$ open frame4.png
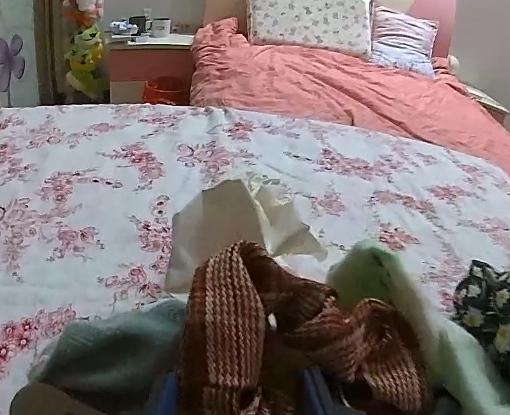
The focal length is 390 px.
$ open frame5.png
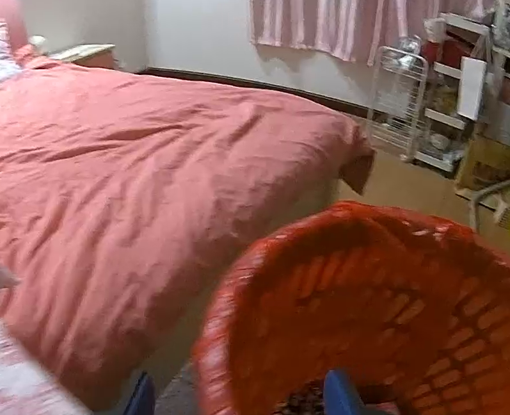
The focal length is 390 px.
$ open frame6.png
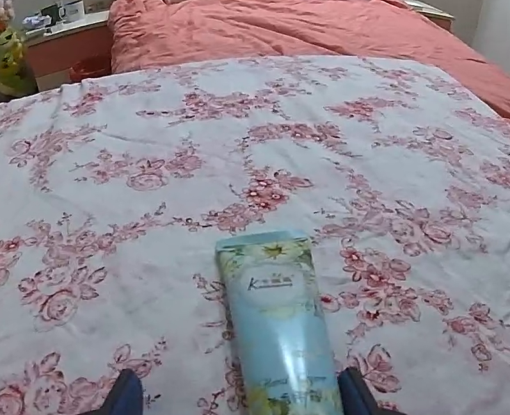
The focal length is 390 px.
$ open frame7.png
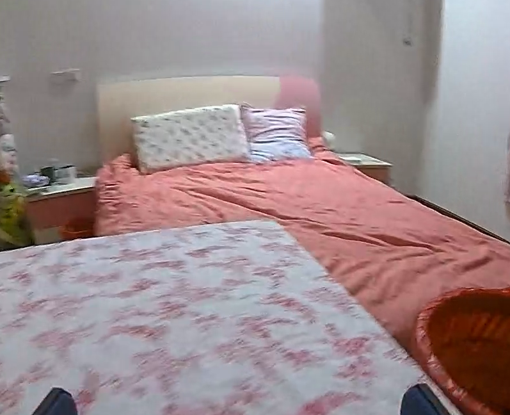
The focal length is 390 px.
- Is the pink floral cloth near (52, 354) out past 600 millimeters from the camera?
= nope
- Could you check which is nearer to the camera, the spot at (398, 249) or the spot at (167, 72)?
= spot at (398, 249)
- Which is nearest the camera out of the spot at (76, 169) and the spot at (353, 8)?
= spot at (76, 169)
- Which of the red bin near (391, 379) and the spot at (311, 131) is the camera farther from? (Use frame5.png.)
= spot at (311, 131)
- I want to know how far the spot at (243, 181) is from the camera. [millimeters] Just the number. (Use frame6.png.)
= 196
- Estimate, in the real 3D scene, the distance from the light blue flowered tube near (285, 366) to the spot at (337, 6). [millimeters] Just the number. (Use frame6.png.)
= 1847
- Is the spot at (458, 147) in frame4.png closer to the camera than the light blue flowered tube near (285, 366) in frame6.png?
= nope
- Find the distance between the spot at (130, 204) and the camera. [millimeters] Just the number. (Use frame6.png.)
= 182
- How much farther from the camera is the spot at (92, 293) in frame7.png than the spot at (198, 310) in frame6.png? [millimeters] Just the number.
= 299
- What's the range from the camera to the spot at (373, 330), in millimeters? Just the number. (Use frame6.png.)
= 134
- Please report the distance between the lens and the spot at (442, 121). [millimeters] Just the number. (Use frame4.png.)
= 1427
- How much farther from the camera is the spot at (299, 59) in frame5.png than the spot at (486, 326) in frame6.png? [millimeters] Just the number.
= 2305
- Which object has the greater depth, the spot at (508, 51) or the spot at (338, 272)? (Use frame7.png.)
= spot at (508, 51)
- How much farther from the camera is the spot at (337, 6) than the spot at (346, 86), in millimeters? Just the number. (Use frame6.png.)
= 1330
